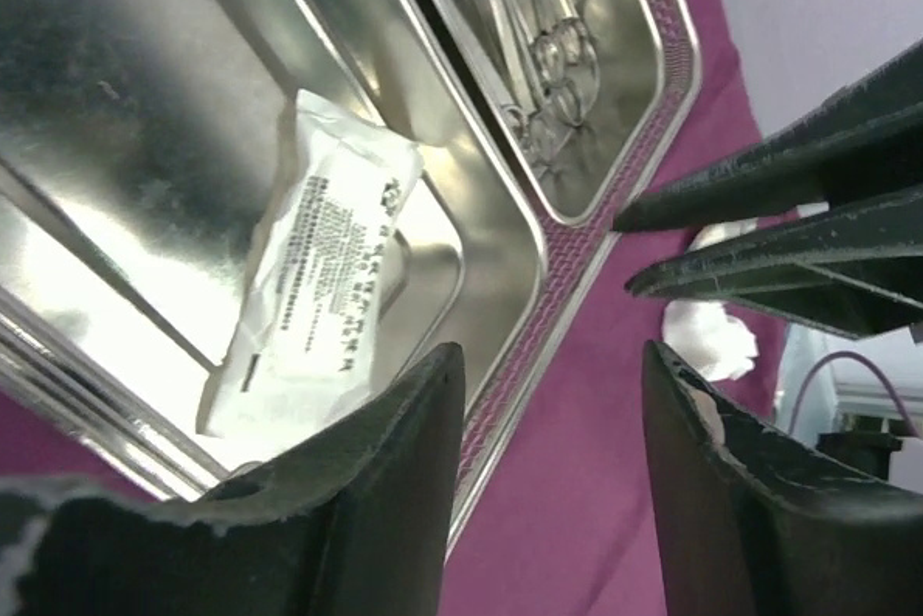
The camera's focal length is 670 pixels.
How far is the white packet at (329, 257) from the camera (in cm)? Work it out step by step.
Physical size ≈ 12.5 cm
Opposite edges: (272, 441), (372, 124)
Apparent size = √((372 - 272)² + (441 - 124)²) = 332 px
Distance = focal length · physical size / apparent size = 670 · 12.5 / 332 = 25.2 cm
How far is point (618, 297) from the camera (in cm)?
44.8
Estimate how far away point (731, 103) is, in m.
0.625
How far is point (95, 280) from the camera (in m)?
0.192
